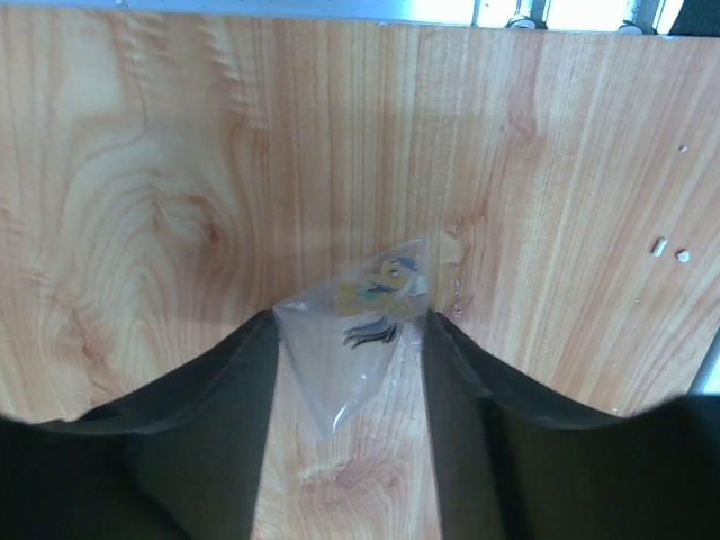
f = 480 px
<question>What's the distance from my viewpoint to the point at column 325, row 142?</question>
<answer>0.126 m.</answer>
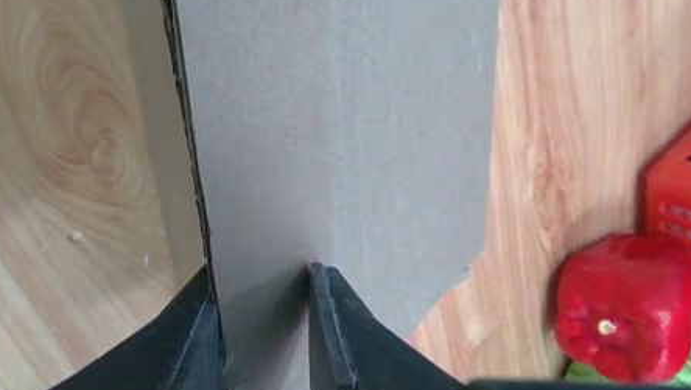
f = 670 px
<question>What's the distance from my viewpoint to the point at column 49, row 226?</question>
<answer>0.188 m.</answer>
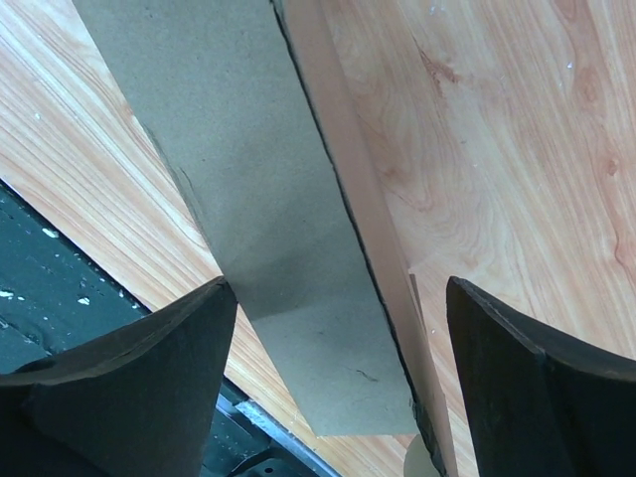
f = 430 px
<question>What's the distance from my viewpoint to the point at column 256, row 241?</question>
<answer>0.126 m.</answer>
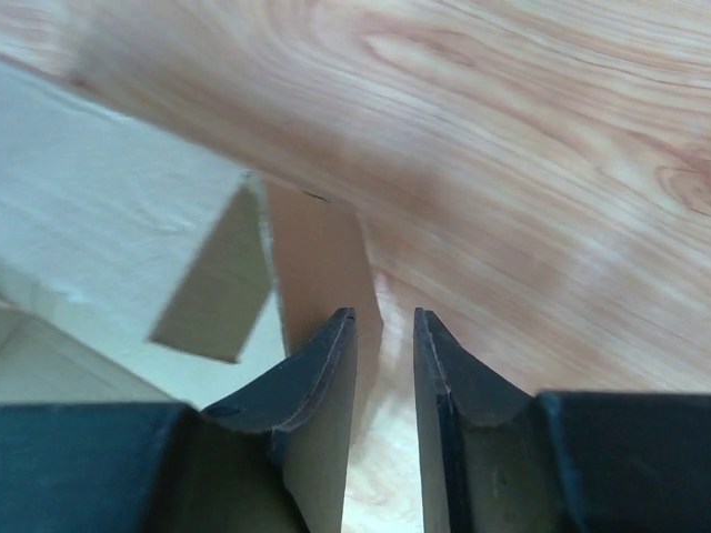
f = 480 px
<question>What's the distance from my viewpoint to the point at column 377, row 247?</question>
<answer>0.211 m.</answer>
